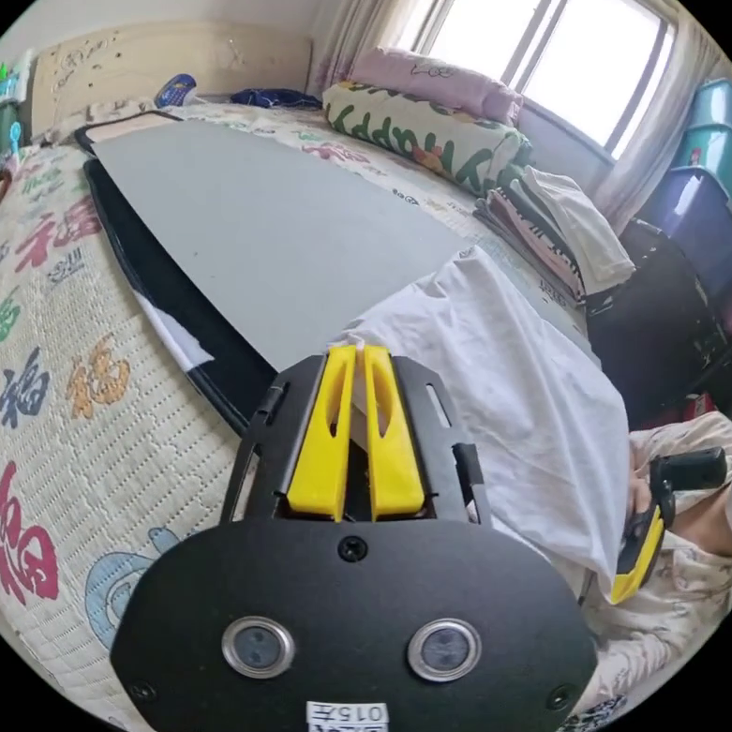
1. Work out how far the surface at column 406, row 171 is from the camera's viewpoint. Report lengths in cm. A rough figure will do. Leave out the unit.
100
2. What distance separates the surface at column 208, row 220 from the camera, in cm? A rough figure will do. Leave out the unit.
38
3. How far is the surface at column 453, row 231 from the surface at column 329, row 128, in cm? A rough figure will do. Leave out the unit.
144
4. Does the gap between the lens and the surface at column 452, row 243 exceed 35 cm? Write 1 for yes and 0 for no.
1
